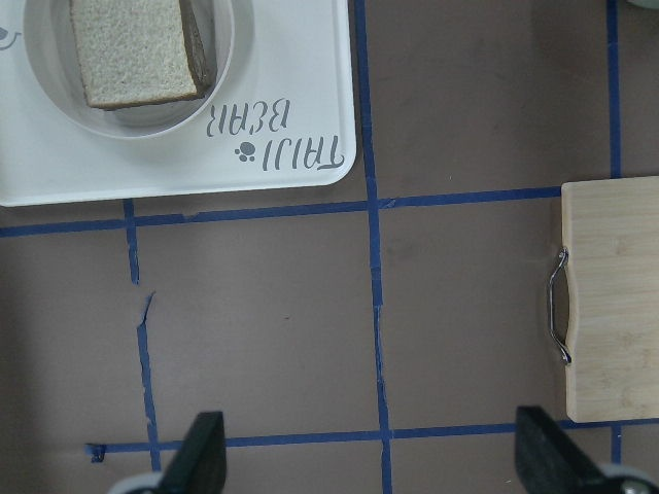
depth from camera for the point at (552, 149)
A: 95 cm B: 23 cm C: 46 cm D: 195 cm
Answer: C
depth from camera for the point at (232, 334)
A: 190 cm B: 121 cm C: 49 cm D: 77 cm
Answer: C
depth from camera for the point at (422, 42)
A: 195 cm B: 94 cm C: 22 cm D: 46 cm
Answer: D
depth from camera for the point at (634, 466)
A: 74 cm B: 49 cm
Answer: B
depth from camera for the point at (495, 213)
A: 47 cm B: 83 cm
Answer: A
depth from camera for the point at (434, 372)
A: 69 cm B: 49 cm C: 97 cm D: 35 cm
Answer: B
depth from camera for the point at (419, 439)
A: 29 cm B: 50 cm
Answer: B
